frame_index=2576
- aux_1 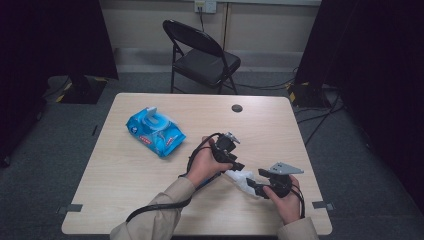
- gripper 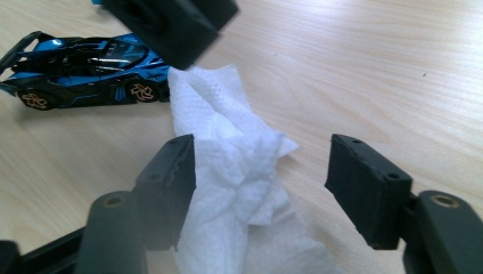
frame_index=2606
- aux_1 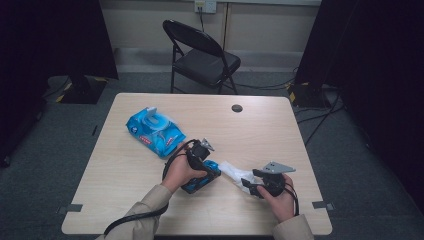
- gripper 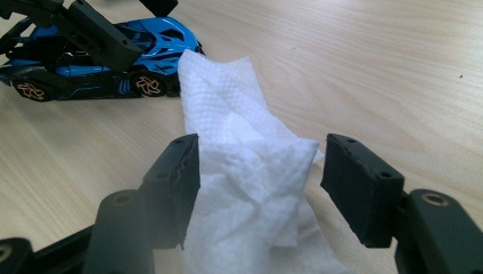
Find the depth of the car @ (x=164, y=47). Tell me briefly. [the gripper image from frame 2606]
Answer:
The car @ (x=164, y=47) lies at roughly 17.6 cm from the camera.
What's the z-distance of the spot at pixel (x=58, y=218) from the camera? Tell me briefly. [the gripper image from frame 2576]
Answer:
Looking through the camera, the spot at pixel (x=58, y=218) is about 14.3 cm away.
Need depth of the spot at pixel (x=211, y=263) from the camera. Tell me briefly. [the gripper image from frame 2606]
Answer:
The spot at pixel (x=211, y=263) sits 10.1 cm from the camera.
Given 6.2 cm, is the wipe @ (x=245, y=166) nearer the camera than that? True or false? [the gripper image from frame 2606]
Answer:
false
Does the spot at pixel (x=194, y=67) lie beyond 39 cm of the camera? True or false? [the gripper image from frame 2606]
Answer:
false
